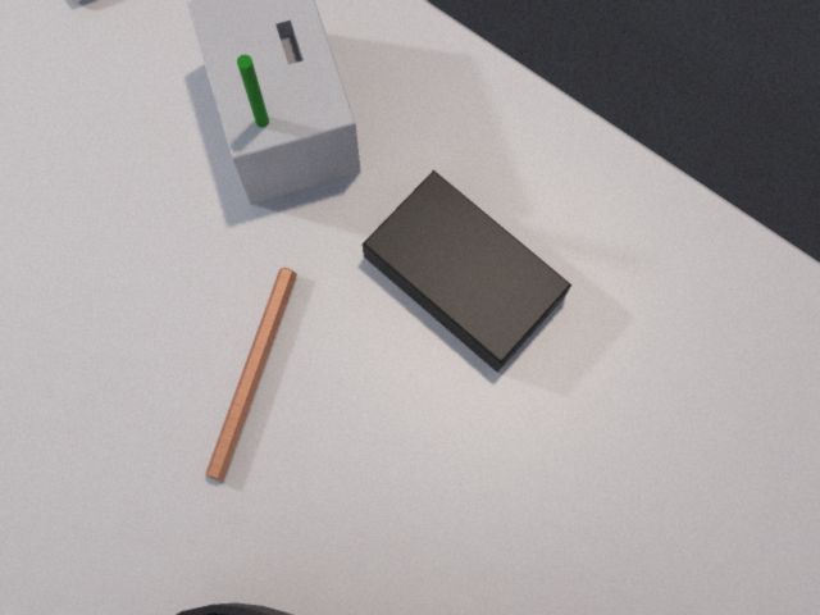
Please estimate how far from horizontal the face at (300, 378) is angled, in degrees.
0

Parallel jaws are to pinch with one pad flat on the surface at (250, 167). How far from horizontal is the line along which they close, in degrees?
0

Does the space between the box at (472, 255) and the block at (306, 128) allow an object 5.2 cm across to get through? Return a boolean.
False

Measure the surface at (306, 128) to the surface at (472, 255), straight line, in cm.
7.3

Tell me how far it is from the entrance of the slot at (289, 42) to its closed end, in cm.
1.0

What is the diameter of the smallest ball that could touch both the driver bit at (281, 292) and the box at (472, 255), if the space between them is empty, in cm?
2.5

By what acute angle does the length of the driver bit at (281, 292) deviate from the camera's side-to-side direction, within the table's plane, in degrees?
73

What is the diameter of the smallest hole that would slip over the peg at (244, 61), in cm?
0.5

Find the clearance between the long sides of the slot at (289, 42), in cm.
0.6

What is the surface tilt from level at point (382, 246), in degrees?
1

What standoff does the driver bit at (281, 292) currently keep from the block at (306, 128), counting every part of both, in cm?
2.9

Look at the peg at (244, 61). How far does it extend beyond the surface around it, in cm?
4.1

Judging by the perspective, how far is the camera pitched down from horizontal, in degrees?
74

